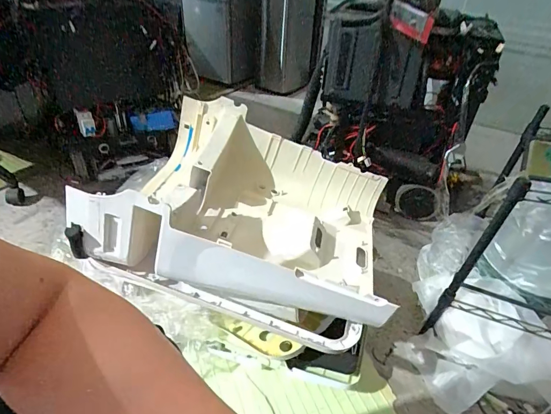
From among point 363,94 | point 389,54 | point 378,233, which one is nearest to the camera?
point 389,54

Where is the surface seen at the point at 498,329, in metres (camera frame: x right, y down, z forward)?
(0.462, 0.252, 0.775)

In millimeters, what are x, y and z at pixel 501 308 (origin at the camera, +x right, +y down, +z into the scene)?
(496, 222, 823)

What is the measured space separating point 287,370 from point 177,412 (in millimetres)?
622

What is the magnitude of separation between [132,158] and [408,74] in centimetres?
91.4

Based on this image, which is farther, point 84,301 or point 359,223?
point 359,223

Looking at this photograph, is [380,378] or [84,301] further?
[380,378]

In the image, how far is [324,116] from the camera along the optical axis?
1299 mm

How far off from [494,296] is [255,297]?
55.1cm

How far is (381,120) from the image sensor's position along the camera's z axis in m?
1.142

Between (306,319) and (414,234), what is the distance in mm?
614

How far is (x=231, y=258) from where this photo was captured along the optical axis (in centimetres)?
60.0

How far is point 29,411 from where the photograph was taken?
9.62 inches

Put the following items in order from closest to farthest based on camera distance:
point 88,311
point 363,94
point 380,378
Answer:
point 88,311 < point 380,378 < point 363,94

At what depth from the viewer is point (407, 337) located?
3.102 feet

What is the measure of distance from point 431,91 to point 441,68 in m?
0.070

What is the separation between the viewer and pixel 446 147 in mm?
1109

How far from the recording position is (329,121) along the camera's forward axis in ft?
4.059

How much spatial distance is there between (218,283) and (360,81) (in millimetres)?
744

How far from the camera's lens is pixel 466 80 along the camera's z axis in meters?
0.985

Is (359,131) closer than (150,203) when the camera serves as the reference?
No

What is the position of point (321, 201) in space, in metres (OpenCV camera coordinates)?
(0.122, -0.015, 0.985)

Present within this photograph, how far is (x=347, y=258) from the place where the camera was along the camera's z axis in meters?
0.823
